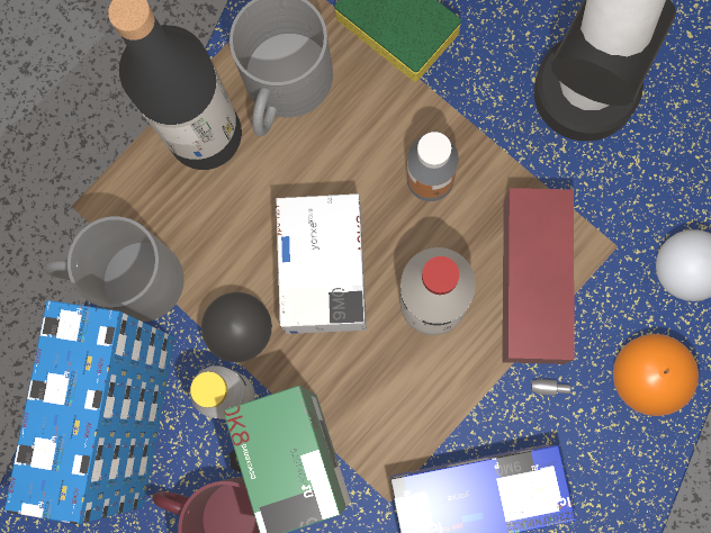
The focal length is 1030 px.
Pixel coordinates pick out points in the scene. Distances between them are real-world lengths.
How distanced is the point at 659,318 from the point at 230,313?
410 mm

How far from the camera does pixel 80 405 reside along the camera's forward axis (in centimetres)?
79.1

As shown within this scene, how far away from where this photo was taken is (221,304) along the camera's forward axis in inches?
37.48

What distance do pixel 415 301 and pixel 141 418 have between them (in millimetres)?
270

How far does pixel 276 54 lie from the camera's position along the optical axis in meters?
1.048

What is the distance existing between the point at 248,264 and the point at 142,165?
0.150 metres

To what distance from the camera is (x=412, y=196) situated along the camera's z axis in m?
1.022

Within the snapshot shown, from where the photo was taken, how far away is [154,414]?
3.180ft

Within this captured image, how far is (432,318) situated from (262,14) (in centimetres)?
34.6

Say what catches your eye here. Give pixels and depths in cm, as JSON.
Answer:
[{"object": "box", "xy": [482, 498], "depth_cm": 87.8}, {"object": "bottle", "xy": [437, 290], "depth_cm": 83.2}, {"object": "block", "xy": [538, 276], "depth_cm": 95.1}]

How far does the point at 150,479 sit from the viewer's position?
0.986m

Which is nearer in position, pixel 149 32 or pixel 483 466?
pixel 149 32

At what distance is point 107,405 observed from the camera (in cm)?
80.8

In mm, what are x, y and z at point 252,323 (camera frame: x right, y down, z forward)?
(-95, 52, 946)

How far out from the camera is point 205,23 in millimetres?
1862

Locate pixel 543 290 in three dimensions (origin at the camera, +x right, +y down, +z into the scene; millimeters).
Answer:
(173, 22, 948)
